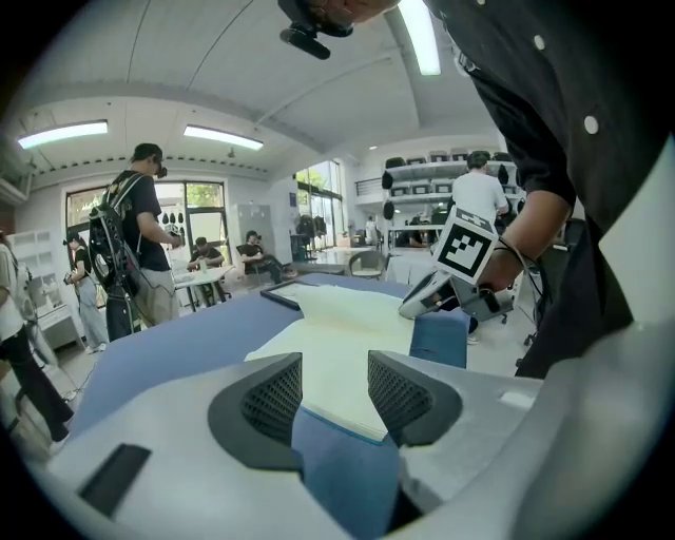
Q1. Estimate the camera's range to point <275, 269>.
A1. 286.5 centimetres.

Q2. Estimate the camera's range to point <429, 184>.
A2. 198.4 centimetres.

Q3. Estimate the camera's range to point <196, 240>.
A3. 237.8 centimetres.

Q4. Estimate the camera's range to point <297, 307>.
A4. 39.1 centimetres.

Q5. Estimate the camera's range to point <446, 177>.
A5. 213.9 centimetres.

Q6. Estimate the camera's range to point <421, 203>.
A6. 227.5 centimetres.

